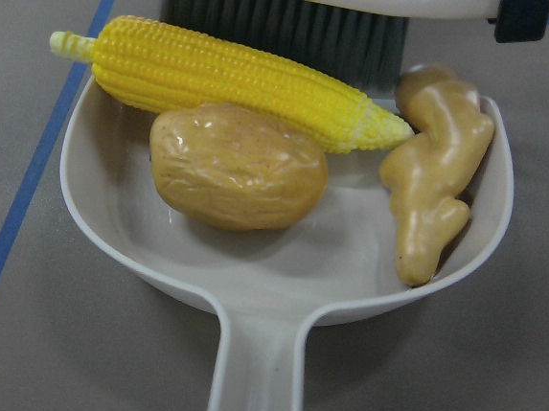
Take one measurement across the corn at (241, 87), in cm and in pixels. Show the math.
Physical size ≈ 20.2 cm
Edges: (50, 40), (411, 130)
Apparent size = √((411 − 50)² + (130 − 40)²) = 372 px
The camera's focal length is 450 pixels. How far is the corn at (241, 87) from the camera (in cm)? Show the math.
Distance = focal length × physical size / apparent size = 450 × 20.2 / 372 = 24.4 cm
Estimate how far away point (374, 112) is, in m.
0.233
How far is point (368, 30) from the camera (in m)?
0.239
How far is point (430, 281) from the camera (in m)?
0.213
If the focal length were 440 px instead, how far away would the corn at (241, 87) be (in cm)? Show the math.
Distance = focal length × physical size / apparent size = 440 × 20.2 / 372 = 23.9 cm
